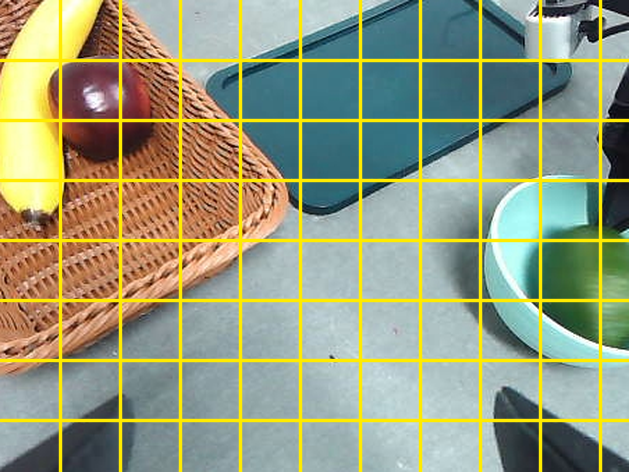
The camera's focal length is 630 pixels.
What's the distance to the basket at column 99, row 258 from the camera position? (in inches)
15.8 inches.
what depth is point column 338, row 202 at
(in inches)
17.1 inches.
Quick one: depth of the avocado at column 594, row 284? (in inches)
13.8 inches.
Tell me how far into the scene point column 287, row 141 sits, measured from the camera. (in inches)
18.5 inches.
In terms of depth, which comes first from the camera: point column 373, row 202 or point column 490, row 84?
Point column 373, row 202.
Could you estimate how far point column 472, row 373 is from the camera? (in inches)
14.5 inches.
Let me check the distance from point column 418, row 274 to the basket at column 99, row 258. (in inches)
8.0 inches.
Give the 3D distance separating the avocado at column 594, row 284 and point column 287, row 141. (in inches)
9.2 inches.
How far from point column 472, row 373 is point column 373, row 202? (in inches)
5.4 inches.
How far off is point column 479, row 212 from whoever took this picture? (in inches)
17.3 inches.
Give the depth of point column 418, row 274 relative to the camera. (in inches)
16.1 inches.
